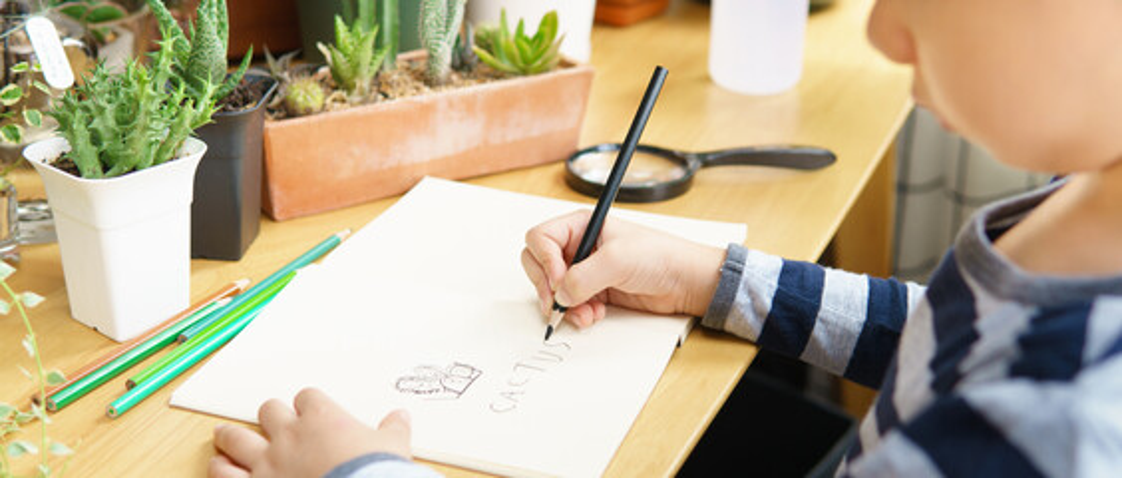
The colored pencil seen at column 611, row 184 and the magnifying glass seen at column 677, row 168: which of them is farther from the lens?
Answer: The magnifying glass.
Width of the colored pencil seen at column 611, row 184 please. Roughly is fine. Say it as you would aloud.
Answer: Seven millimetres.
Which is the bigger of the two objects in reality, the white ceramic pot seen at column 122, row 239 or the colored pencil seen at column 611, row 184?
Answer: The colored pencil.
